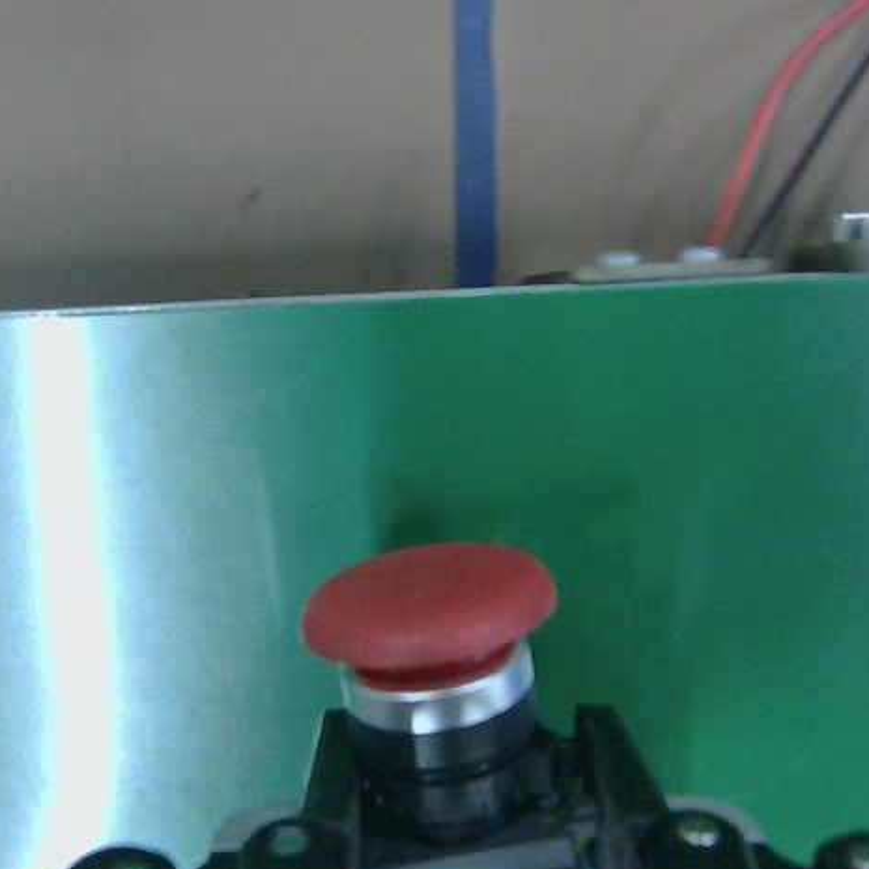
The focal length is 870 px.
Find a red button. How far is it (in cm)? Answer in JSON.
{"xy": [423, 617], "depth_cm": 13.3}
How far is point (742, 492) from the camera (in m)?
0.156
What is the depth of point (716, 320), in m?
0.150
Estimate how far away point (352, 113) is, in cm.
21.4
